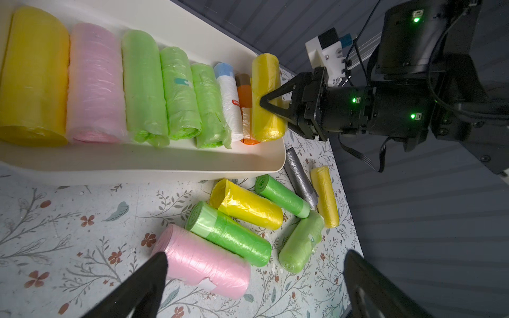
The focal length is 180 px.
How far away along the pointing direction is the yellow roll located at (237, 202) from the gripper fingertips?
(A) 0.10 m (B) 0.16 m
(B) 0.16 m
Along the gripper's pointing direction, would the green roll located at (269, 188) lie beyond a 0.11 m advance?
(A) No (B) Yes
(B) Yes
What lateral correction lines the TCP up with the pink roll located at (202, 264)?
(A) left 0.06 m (B) right 0.06 m
(A) left 0.06 m
In the gripper frame, how far must I translate up or down so I'm aligned with the pink roll located at (202, 264)?
(A) up 0.12 m (B) down 0.12 m
(B) down 0.12 m
The gripper needs to line up with the green roll located at (269, 188); what side-to-side move does that take?
(A) left 0.03 m (B) right 0.03 m
(B) right 0.03 m
Distance the end effector must still advance to draw even with the pink roll located at (202, 264)?
(A) 0.17 m (B) 0.04 m (C) 0.08 m
(C) 0.08 m
Is the yellow roll located at (237, 202) further left than the gripper is?
(A) No (B) Yes
(B) Yes
